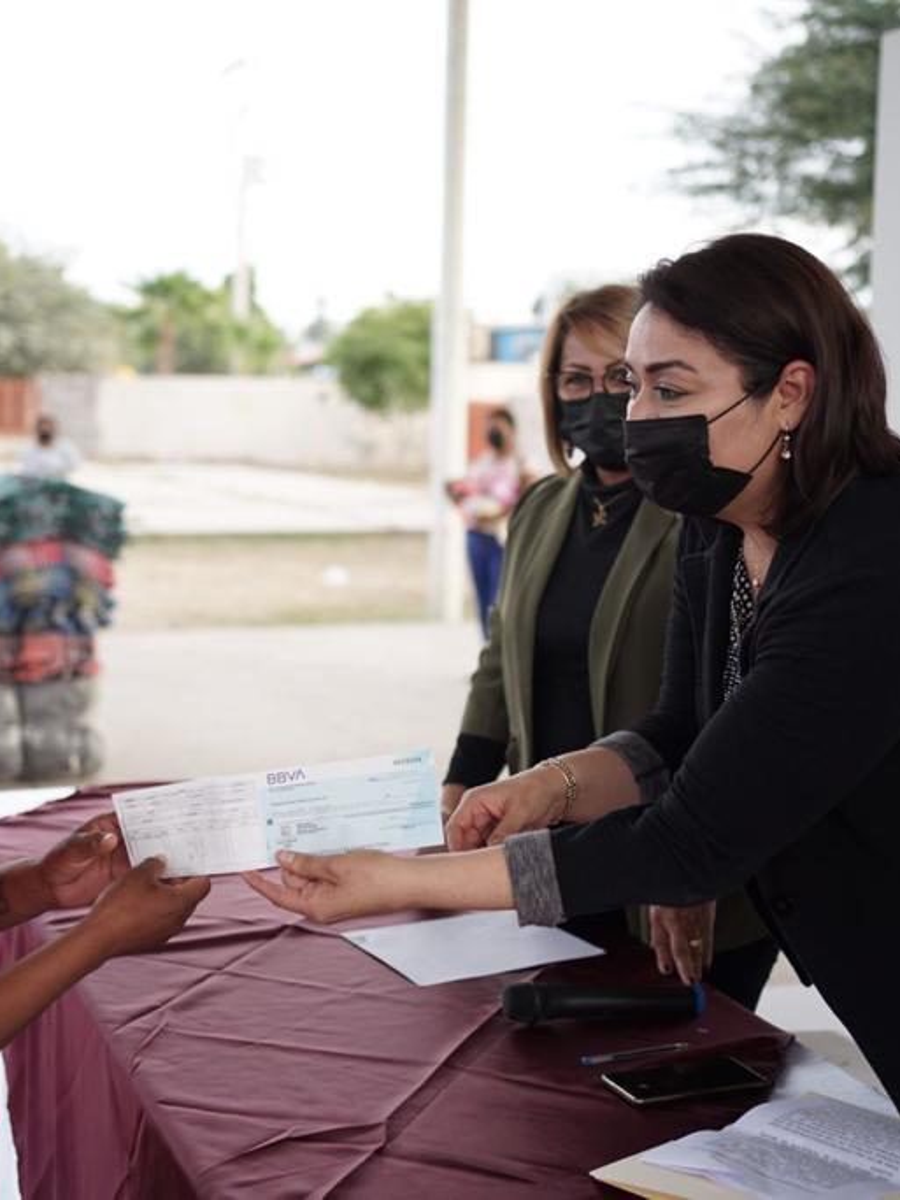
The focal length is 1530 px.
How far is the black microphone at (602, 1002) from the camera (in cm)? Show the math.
Edge pixels: (501, 1004), (703, 1004)
Actual span across the line of sight ≈ 24.2 cm
Span in the image = 703 - 501 = 202 px
Distance = focal length · actual span / span in the image = 1530 · 24.2 / 202 = 183.3 cm
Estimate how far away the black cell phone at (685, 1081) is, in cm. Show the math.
Edge pixels: (610, 1090), (759, 1071)
Actual span across the line of sight ≈ 16.2 cm
Span in the image = √((759 - 610)² + (1090 - 1071)²) = 150 px
Distance = focal length · actual span / span in the image = 1530 · 16.2 / 150 = 165.2 cm
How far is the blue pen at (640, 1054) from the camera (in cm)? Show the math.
Edge pixels: (579, 1063), (689, 1047)
Actual span across the line of sight ≈ 12.6 cm
Span in the image = √((689 - 579)² + (1063 - 1047)²) = 111 px
Distance = focal length · actual span / span in the image = 1530 · 12.6 / 111 = 173.7 cm
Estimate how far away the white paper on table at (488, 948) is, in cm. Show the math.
Edge pixels: (342, 934), (604, 953)
Actual span across the line of sight ≈ 36.2 cm
Span in the image = √((604 - 342)² + (953 - 934)²) = 263 px
Distance = focal length · actual span / span in the image = 1530 · 36.2 / 263 = 210.6 cm
